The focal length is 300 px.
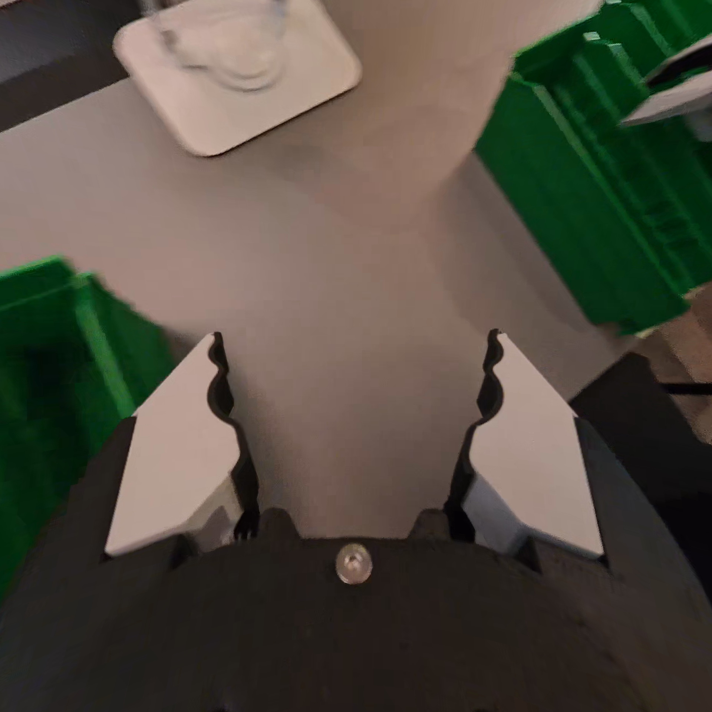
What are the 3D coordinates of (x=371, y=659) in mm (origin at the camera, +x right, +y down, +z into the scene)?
(2, 40, 40)

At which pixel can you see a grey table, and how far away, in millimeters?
(308, 250), 330 millimeters

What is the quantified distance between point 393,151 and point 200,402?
0.38 m

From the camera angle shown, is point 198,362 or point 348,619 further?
point 198,362

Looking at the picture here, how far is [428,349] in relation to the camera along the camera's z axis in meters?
0.34

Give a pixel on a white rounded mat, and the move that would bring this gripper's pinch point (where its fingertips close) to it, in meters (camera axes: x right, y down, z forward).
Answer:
(250, 96), offset (-0.118, -0.275, 0.182)

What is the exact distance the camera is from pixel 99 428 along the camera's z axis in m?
0.28

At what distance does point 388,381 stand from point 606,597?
0.28 m

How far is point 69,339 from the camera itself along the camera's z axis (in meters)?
0.26

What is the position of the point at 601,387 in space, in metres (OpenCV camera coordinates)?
(0.315, 0.040, 0.384)

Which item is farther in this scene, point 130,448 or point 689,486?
point 689,486

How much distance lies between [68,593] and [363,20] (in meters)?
0.56

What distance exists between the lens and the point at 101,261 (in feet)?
0.98

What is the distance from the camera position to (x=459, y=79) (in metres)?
0.38

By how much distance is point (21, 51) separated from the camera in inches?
12.09

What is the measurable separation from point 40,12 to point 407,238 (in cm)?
45.2

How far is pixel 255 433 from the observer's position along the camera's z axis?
0.30 m

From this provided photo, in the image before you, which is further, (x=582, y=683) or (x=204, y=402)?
(x=204, y=402)

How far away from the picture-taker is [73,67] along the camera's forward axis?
31.3 cm
